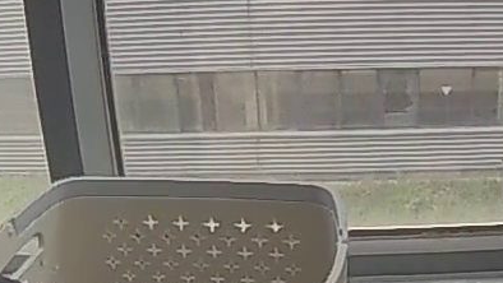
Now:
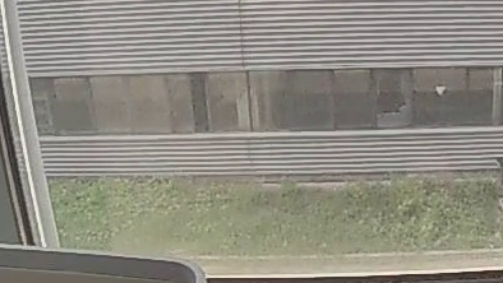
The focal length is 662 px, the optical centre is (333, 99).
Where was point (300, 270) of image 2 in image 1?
[368, 223]
